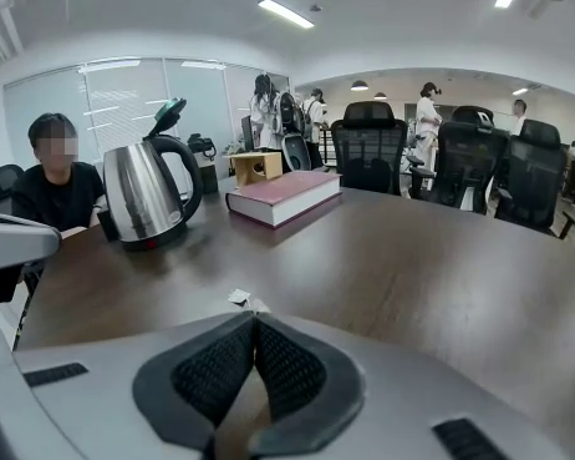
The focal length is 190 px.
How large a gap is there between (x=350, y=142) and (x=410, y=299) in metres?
1.285

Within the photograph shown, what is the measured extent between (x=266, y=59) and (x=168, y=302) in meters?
4.747

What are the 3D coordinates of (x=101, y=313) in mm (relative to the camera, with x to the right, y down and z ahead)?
(-242, 117, 168)

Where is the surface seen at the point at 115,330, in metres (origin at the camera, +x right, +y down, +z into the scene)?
(-0.196, 0.123, 0.151)

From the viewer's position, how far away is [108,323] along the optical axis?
0.158 metres

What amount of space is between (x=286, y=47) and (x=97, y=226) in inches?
210.43

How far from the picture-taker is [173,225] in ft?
1.119

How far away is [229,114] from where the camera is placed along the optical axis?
290.5 centimetres

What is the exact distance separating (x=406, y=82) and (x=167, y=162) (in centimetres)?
506.9

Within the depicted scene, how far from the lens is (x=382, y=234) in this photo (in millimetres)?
323

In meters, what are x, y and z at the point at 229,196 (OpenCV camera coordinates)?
(-0.142, -0.083, 0.444)

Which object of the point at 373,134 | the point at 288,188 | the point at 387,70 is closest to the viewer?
the point at 288,188

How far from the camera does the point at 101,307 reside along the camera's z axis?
0.177 metres

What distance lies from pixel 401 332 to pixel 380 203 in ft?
1.143

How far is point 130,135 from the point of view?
178.9 cm

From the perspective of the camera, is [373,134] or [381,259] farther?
[373,134]

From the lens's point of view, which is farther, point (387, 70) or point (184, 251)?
point (387, 70)

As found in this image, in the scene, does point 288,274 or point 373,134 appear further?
point 373,134

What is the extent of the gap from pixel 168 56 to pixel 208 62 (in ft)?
2.314

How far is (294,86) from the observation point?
13.054ft

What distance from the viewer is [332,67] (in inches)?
130.60

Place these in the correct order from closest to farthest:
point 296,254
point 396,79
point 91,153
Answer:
point 296,254, point 91,153, point 396,79

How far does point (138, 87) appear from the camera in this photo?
165.6 centimetres
